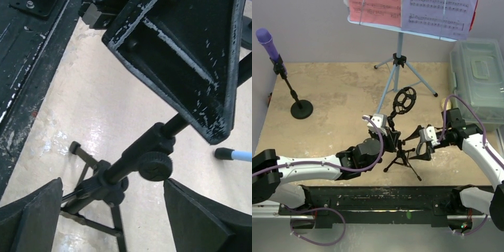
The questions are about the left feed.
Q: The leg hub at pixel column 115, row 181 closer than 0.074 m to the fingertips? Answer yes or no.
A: yes
